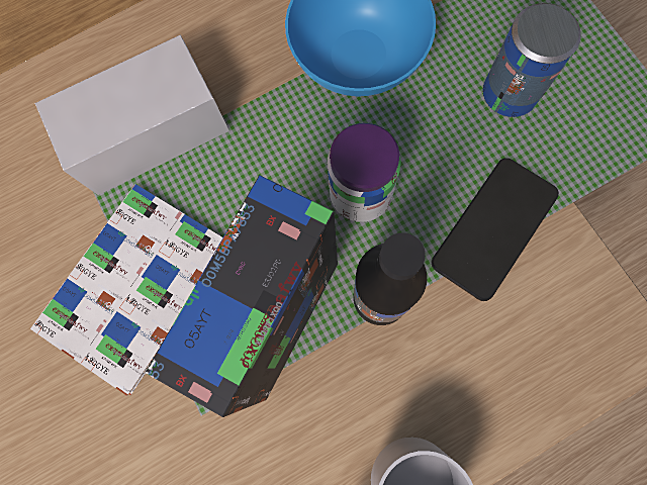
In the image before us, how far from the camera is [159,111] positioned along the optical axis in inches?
22.03

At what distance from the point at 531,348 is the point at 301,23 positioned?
447 millimetres

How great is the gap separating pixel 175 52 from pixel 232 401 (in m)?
0.387

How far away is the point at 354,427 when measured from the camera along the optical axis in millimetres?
559

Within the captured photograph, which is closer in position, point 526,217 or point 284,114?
point 526,217

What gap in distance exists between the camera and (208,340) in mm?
376

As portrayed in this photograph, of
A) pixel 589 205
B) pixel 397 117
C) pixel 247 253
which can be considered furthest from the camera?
pixel 589 205

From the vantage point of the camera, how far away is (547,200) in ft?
1.958

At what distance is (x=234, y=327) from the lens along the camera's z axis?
37.7 centimetres

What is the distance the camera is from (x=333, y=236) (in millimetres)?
455

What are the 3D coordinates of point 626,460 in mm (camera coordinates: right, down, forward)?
(669, 481, 1186)

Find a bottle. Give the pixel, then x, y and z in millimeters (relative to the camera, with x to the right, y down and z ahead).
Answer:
[390,279], at (48, 26, 384)

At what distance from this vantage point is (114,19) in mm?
683

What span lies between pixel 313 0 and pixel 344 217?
0.853ft

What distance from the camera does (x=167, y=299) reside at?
1.920ft

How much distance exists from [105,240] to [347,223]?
27.2 centimetres

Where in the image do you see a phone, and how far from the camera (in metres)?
(494, 229), 0.591 metres

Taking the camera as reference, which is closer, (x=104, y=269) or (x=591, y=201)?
(x=104, y=269)

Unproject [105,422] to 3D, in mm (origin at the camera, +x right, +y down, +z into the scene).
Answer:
(-231, 192, 570)

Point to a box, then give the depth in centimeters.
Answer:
(250, 301), 38.1 centimeters

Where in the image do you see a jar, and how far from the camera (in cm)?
(363, 171), 50.0 cm
